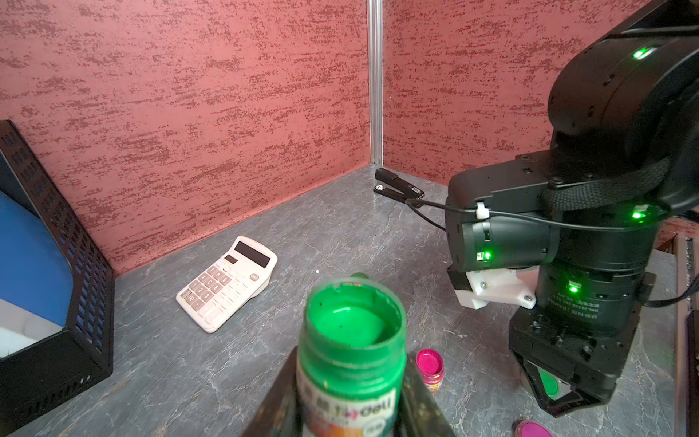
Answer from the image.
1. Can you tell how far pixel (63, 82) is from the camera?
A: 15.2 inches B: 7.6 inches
A
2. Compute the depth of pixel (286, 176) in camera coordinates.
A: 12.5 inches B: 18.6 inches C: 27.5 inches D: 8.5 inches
C
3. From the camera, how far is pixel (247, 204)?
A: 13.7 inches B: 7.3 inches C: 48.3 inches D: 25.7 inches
D
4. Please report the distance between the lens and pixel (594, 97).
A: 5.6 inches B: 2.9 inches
A
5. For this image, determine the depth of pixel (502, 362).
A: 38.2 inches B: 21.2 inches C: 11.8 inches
C
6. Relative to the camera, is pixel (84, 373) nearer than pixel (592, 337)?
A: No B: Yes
A
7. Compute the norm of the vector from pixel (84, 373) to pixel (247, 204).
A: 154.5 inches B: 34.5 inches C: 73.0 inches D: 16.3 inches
D
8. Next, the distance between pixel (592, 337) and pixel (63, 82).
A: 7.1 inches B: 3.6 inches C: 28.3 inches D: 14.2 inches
C
